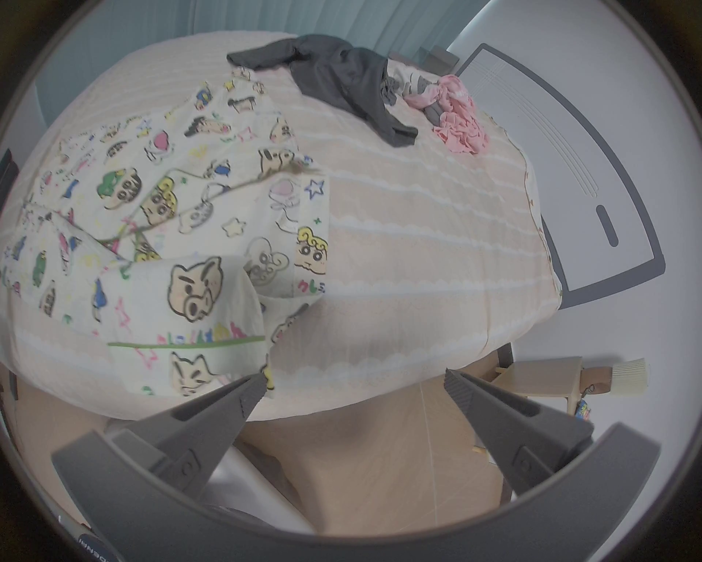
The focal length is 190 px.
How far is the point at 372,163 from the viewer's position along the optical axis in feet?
0.854

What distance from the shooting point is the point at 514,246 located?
0.366 m

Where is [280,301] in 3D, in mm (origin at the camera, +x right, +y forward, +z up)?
(-52, 135, -15)

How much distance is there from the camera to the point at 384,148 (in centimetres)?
28.5

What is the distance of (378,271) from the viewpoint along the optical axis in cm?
20.7

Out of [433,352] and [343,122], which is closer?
[433,352]

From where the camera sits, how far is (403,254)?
0.743ft

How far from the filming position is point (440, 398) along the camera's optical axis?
0.672 meters

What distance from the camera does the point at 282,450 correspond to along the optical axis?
420mm

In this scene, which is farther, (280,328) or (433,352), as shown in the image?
(433,352)

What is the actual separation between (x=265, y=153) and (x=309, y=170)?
0.167ft

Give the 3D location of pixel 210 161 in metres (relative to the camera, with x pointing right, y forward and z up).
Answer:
(-0.160, 0.163, 0.138)

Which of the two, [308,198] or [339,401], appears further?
[308,198]

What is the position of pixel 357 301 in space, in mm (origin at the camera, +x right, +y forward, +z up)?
(6, 188, -20)

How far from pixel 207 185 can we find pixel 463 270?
34.7cm

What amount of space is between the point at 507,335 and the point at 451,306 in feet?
0.609

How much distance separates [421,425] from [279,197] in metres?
0.861

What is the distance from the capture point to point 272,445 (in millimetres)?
417

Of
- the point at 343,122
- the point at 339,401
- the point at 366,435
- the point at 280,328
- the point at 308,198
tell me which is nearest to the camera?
the point at 280,328

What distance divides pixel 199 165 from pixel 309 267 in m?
0.177

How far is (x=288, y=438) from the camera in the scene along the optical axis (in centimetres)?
44.1

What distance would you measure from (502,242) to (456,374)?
0.407 m

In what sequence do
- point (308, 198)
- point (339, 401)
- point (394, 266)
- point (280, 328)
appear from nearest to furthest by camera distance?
point (280, 328) < point (339, 401) < point (308, 198) < point (394, 266)
